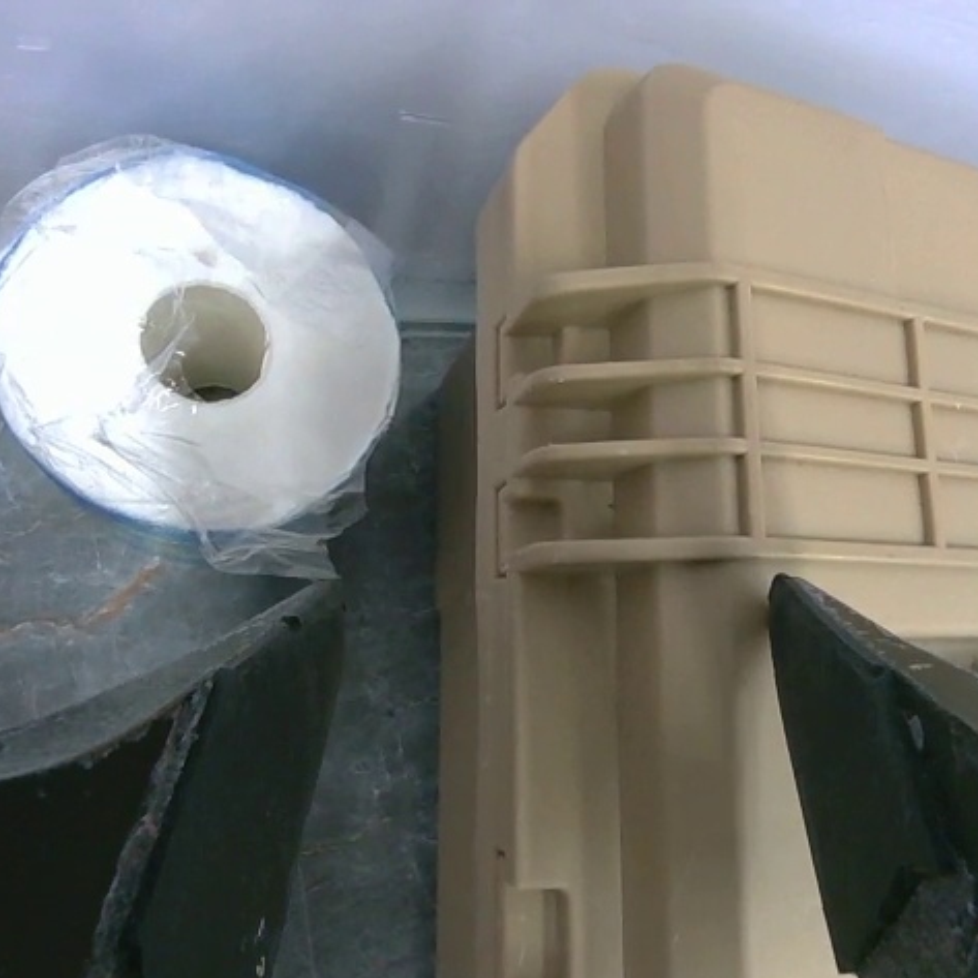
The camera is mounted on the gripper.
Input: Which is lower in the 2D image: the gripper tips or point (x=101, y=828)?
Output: point (x=101, y=828)
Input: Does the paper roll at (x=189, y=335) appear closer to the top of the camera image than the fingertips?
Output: yes
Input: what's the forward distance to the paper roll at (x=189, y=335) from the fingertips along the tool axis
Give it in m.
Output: about 0.108 m
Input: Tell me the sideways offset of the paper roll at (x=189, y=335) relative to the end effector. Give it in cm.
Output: left 10.8 cm
